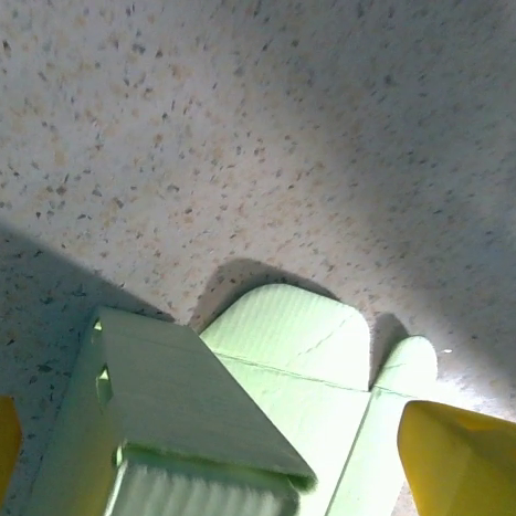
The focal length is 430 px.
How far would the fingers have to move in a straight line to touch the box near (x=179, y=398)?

I'd put it at 1.0 centimeters.

